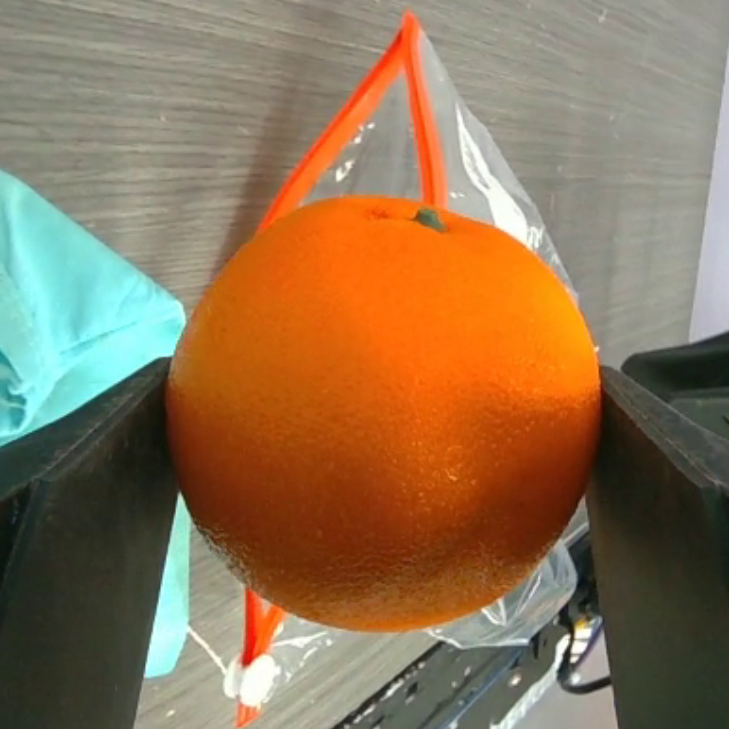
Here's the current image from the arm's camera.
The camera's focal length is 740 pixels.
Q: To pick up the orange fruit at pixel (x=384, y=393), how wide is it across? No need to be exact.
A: 7 centimeters wide.
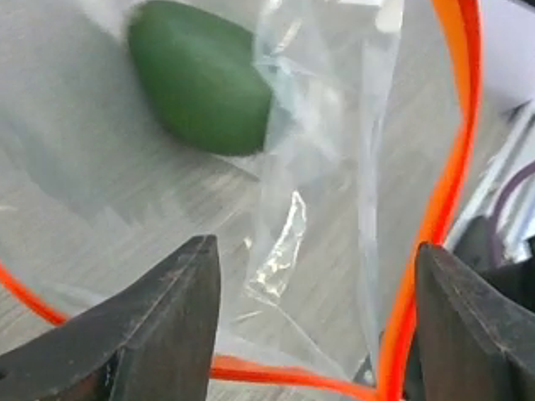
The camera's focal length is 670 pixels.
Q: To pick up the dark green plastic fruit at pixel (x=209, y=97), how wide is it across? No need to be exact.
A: 5 centimeters wide.
